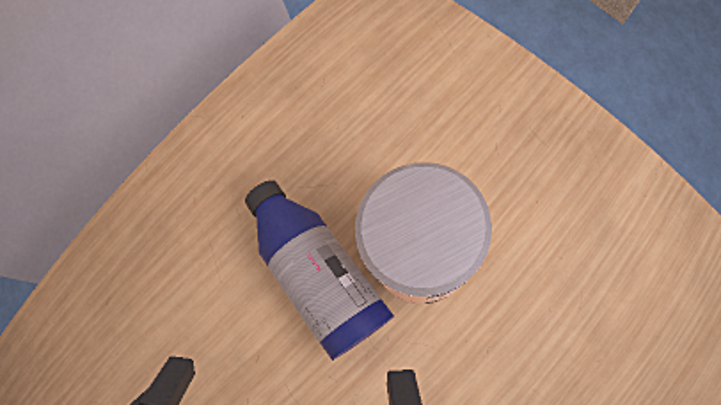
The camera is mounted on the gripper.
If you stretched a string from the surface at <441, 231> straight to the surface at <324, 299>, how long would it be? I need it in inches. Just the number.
4
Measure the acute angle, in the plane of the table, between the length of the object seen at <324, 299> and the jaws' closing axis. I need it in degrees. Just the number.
53
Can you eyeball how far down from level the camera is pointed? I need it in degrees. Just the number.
73
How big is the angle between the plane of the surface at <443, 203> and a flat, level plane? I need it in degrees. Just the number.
0
